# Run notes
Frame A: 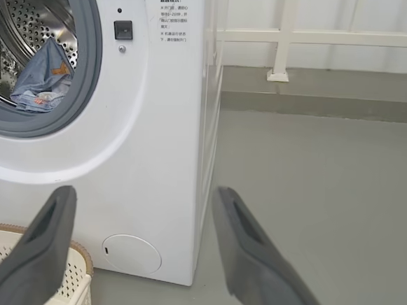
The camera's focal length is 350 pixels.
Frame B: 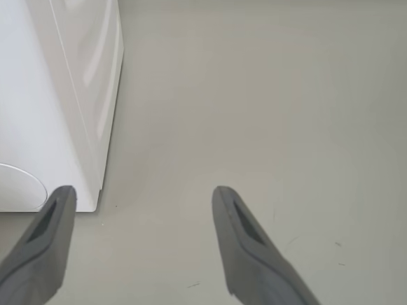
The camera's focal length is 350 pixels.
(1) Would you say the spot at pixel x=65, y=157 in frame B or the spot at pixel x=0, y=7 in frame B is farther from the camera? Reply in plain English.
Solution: Checking the spot at pixel x=65, y=157 in frame B against the spot at pixel x=0, y=7 in frame B, the farther from the camera turns out to be the spot at pixel x=65, y=157 in frame B.
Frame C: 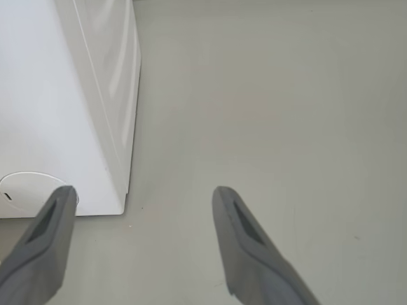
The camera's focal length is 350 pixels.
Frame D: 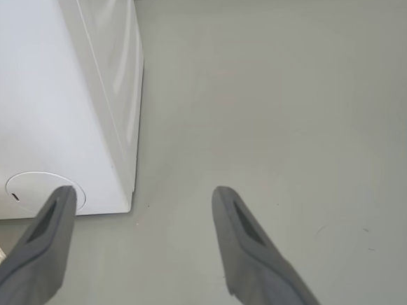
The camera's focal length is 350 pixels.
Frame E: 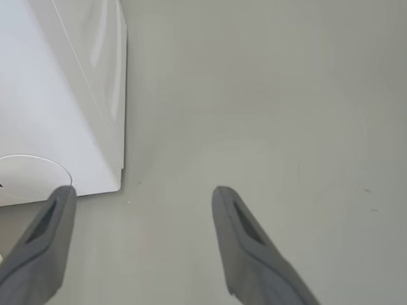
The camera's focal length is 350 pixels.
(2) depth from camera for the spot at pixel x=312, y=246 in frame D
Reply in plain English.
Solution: Along the camera's viewing axis, the spot at pixel x=312, y=246 in frame D is 45.8 cm out.
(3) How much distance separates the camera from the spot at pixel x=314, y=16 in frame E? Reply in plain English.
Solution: From the look of it, the spot at pixel x=314, y=16 in frame E is 65.1 cm from the camera.
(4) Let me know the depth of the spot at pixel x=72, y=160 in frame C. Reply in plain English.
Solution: The camera is separated from the spot at pixel x=72, y=160 in frame C by 37.2 cm.
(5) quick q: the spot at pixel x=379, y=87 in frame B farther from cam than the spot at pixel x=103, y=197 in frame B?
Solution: Yes.
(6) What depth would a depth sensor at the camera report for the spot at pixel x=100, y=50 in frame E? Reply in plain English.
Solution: The camera sees the spot at pixel x=100, y=50 in frame E at a depth of 41.6 cm.
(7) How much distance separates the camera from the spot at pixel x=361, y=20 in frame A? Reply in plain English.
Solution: The spot at pixel x=361, y=20 in frame A sits 112.5 cm from the camera.
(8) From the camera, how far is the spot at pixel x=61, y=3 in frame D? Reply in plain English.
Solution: Relative to the camera, the spot at pixel x=61, y=3 in frame D sits at a depth of 24.7 cm.
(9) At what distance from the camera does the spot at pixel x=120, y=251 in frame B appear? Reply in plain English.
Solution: The spot at pixel x=120, y=251 in frame B lies at roughly 41.8 cm from the camera.
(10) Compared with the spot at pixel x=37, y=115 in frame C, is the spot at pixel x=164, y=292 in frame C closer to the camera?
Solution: No.
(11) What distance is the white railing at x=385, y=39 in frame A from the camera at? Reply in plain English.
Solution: The depth of the white railing at x=385, y=39 in frame A is 112.1 cm.
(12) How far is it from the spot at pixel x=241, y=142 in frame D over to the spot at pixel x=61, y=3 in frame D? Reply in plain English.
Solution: The segment joining the spot at pixel x=241, y=142 in frame D and the spot at pixel x=61, y=3 in frame D has a length of 37.9 cm.
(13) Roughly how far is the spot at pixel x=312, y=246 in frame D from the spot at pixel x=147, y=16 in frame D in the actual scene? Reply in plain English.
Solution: Going straight from the spot at pixel x=312, y=246 in frame D to the spot at pixel x=147, y=16 in frame D covers 67.6 cm.
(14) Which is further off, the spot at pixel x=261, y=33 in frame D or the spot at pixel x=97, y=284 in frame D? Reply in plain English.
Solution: Between the spot at pixel x=261, y=33 in frame D and the spot at pixel x=97, y=284 in frame D, the greater distance from the camera belongs to the spot at pixel x=261, y=33 in frame D.
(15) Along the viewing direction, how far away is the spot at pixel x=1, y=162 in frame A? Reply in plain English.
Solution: The scene depth at the spot at pixel x=1, y=162 in frame A is 51.7 cm.
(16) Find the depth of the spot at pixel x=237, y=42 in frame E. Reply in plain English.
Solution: Along the camera's viewing axis, the spot at pixel x=237, y=42 in frame E is 63.1 cm out.
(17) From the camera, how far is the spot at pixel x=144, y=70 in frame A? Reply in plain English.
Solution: Along the camera's viewing axis, the spot at pixel x=144, y=70 in frame A is 39.8 cm out.
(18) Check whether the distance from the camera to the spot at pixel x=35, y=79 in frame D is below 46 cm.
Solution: Yes.
